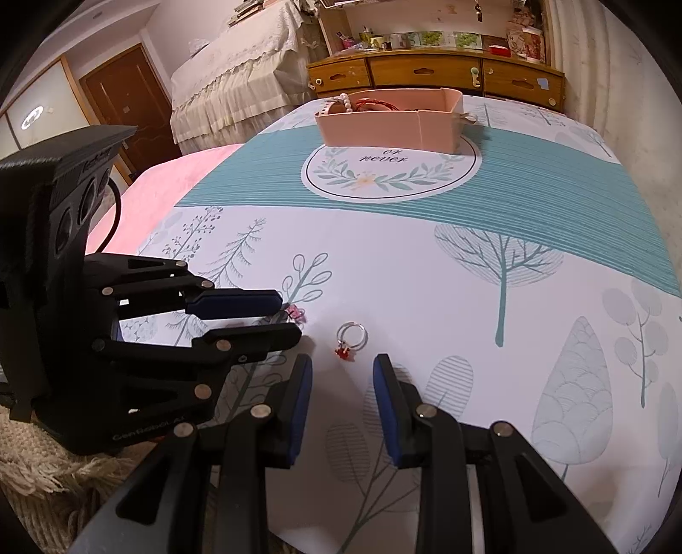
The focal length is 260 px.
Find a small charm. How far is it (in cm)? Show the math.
Pixel: (344, 350)
Edge pixels: (337, 355), (361, 325)
Span in pixels = √((361 − 337)² + (355 − 325)²) = 38 px
Real span ≈ 2.2 cm
Distance from the camera = focal length × real span / span in pixels = 260 × 2.2 / 38 = 15.1 cm
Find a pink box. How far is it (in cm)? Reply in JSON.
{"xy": [429, 120], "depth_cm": 21.2}
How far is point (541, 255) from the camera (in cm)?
14.1
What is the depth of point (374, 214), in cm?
20.1
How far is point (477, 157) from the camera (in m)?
0.22
